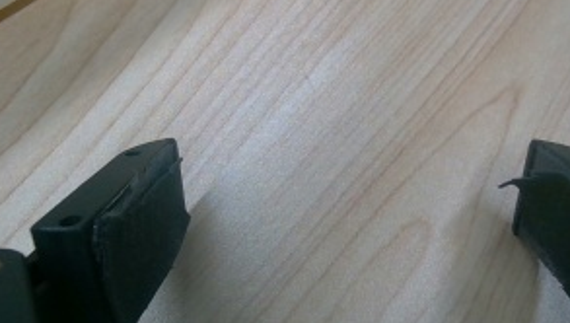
Input: need distance the point at (228,306) to the point at (115,183)
In cm, please. No need to be exact. Answer in a sentence.
Output: The 3D distance between the point at (228,306) and the point at (115,183) comes to 4 cm.
Input: Camera-to-point at (360,314) range, in cm? No need to be exact. Answer in a sentence.
Output: Relative to the camera, the point at (360,314) sits at a depth of 9 cm.
Input: Can you tell if the point at (187,26) is more than 7.3 cm away from the camera?
Output: yes
Input: Let me know the depth of the point at (47,298). In cm, please. No need to be exact. Answer in a sentence.
Output: From the viewpoint of this photo, the point at (47,298) is 7 cm away.
Input: Between the point at (115,183) and the point at (312,148), how much farther out is the latter, in cm? No need to be exact. Answer in a sentence.
Output: How much farther the point at (312,148) is than the point at (115,183) from the camera: 3 cm.
